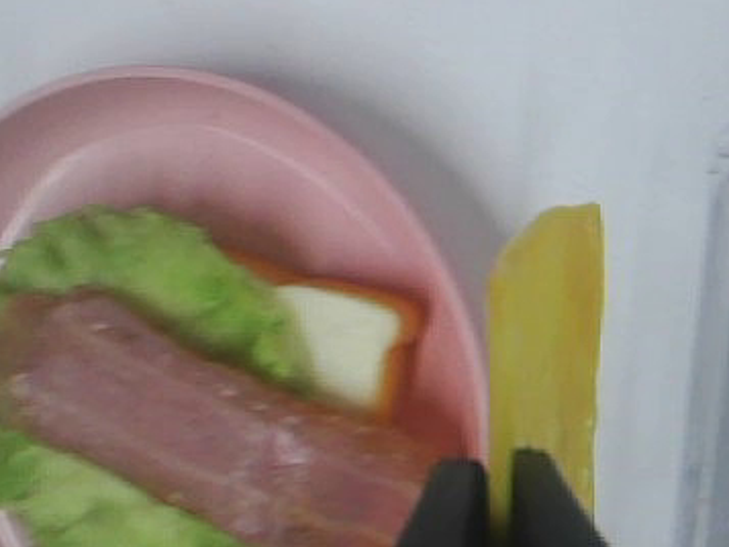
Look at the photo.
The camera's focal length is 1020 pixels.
[request] Judging from the image, how far is the surface at 299,513 from the surface at 282,423?
[reply] 0.025 m
[request] Judging from the image, how far is the surface at 501,456 from the surface at 260,150?
Options: 0.120 m | 0.365 m | 0.210 m | 0.634 m
[reply] 0.210 m
[request] Judging from the image, how far is the surface at 211,284 from the surface at 613,50?
Options: 0.132 m | 0.219 m
[reply] 0.132 m
[request] Looking at this photo, what's the depth of the surface at 613,50?
Options: 0.282 m | 0.069 m | 0.140 m | 0.034 m
[reply] 0.282 m
[request] the surface at 501,456 further than 0.2 m from cam
Options: Yes | No
[reply] No
